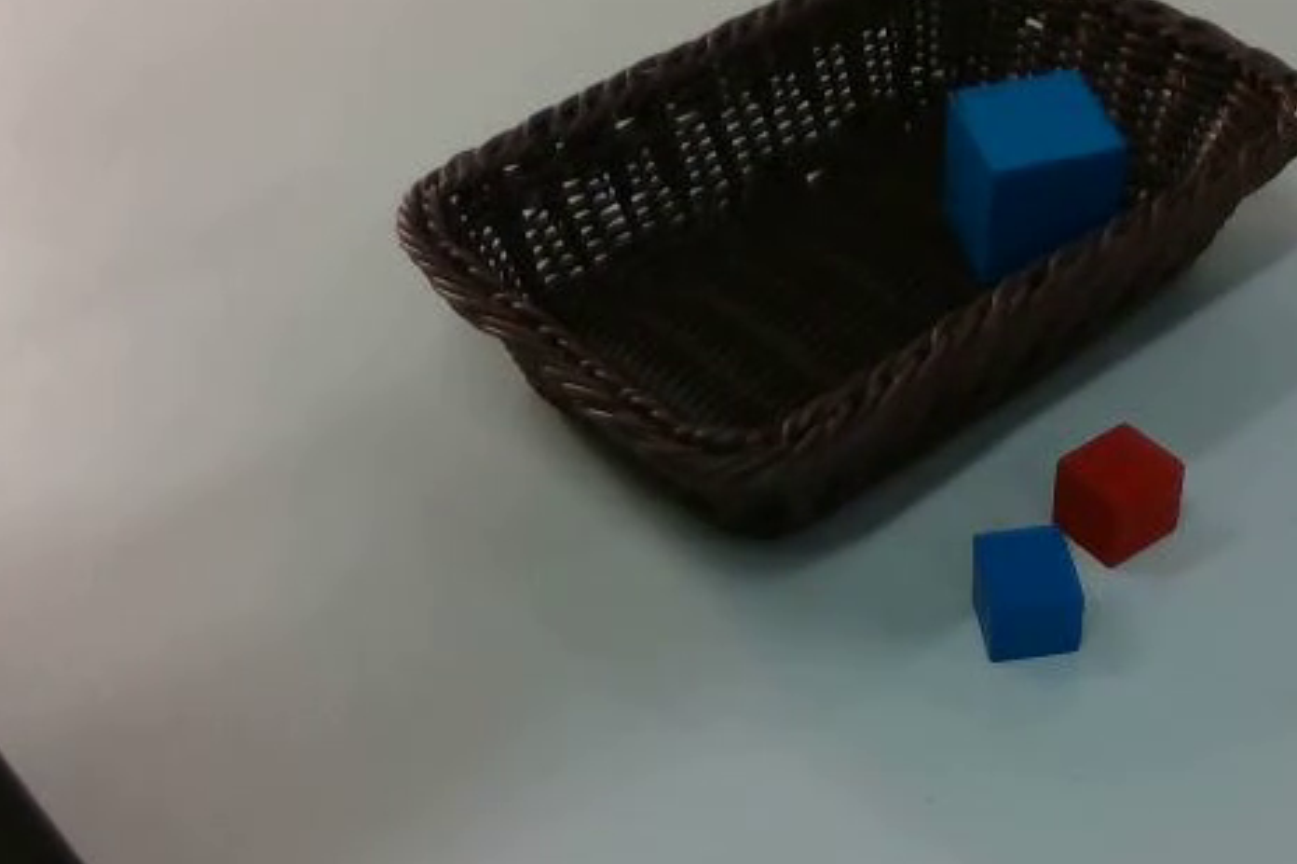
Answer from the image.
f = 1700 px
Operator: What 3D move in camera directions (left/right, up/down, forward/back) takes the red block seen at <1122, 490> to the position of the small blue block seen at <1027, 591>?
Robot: Left by 1.3 inches; down by 1.3 inches; back by 1.0 inches
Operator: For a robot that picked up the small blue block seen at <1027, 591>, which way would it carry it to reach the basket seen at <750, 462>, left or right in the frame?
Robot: Left
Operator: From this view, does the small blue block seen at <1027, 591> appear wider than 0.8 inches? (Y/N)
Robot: Y
